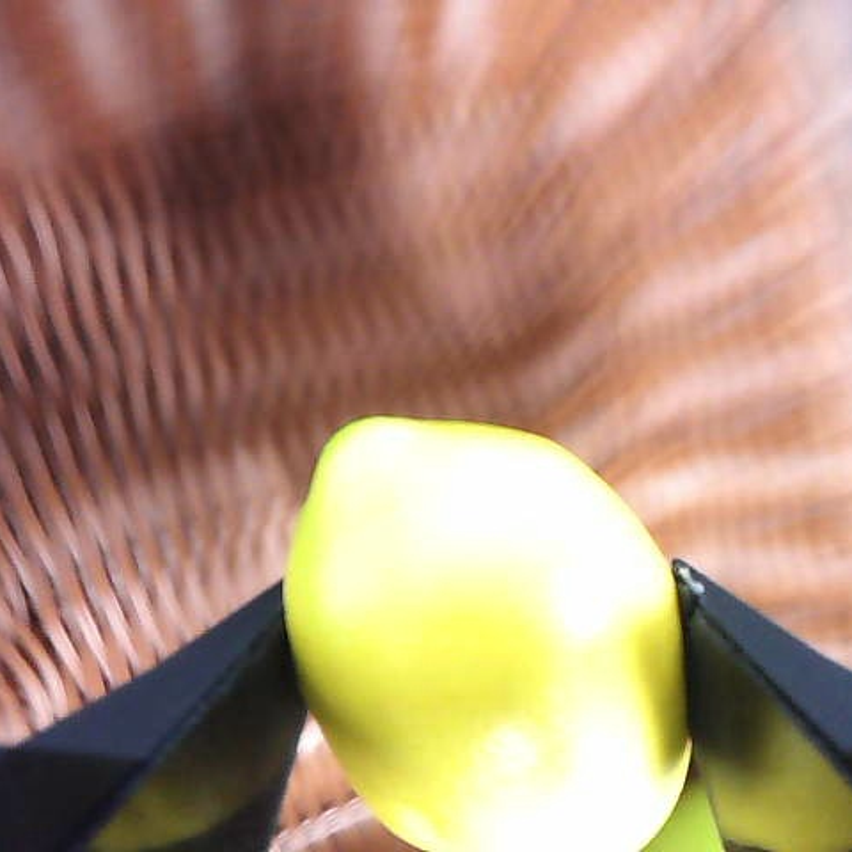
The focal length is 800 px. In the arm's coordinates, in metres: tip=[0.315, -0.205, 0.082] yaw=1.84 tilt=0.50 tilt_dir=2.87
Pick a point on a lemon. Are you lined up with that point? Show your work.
Lemon: pixel (489, 629)
Where the gripper would land: (492, 590)
Gap right in the picture: about -0.010 m
Gap up in the picture: about 0.001 m
Picture right, in the arm's axes = (cos(yaw), sin(yaw)) = (cos(1.84), sin(1.84)) = (-0.266, 0.964)
Picture up, in the arm's axes = (-sin(yaw), cos(yaw)) = (-0.964, -0.266)
Move = gap right * picture right + gap up * picture up = -0.010 * (-0.266, 0.964) + 0.001 * (-0.964, -0.266) = (0.002, -0.010) m
New position = tip + move = (0.315, -0.205) + (0.002, -0.010) = (0.317, -0.215) m
Length of the move = sqrt(0.002^2 + (-0.010)^2) = 0.010 m
Lined up (within 0.02 m)? 0.010 < 0.02, so yes
